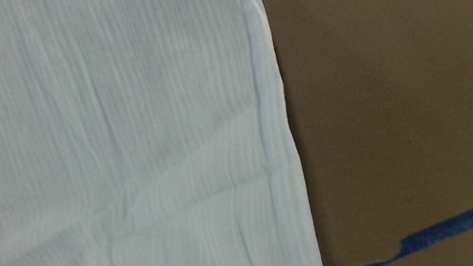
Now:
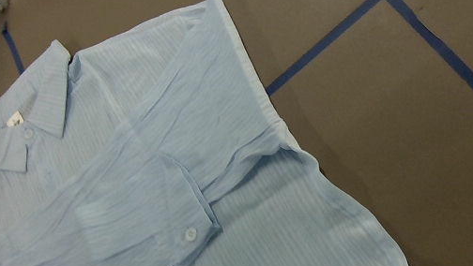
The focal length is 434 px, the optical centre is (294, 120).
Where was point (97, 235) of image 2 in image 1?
out of view
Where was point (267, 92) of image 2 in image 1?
out of view
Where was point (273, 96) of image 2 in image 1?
out of view
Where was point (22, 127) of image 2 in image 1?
out of view
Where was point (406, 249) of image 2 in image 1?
out of view
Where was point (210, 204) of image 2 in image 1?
out of view
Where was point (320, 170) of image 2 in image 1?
out of view
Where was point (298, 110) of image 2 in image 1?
out of view
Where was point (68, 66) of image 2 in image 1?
out of view
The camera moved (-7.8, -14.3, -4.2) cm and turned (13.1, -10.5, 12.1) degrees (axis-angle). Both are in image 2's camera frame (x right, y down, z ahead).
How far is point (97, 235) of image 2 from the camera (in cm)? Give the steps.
Match in image 1: out of view, so can't triangulate
Depth by eye ~ 45.5 cm
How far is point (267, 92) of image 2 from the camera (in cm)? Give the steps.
Match in image 1: out of view, so can't triangulate
Depth by eye ~ 42.6 cm
